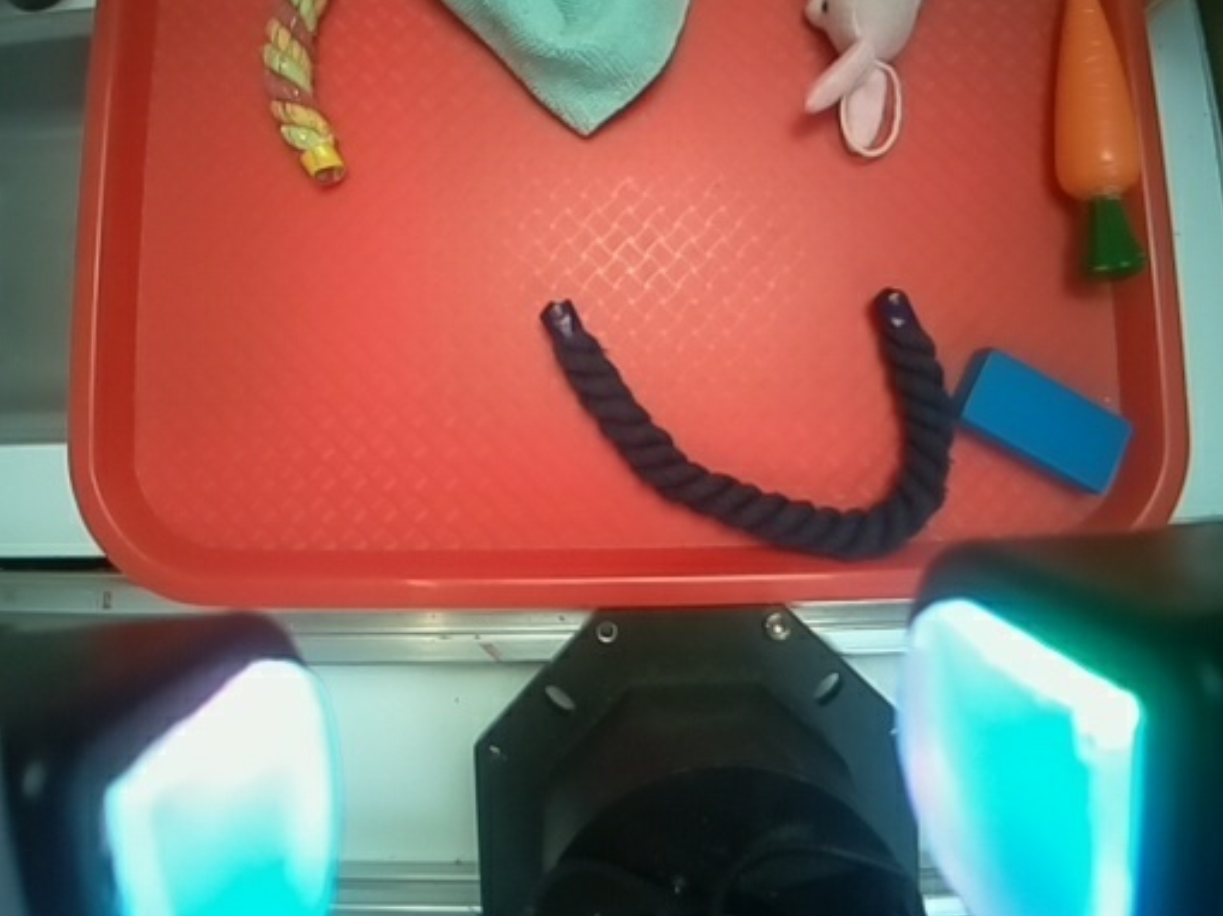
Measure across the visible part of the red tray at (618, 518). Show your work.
True size ≈ 40.5 cm
Edges: (80, 212), (1166, 212)
Size in the image = 1166 - 80 = 1086 px
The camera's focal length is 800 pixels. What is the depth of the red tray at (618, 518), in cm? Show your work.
Distance = focal length · true size / size in the image = 800 · 40.5 / 1086 = 29.8 cm
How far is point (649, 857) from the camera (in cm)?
18.5
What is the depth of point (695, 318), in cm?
29.6
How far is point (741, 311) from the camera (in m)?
0.296
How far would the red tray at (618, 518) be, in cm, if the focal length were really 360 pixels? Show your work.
Distance = focal length · true size / size in the image = 360 · 40.5 / 1086 = 13.4 cm
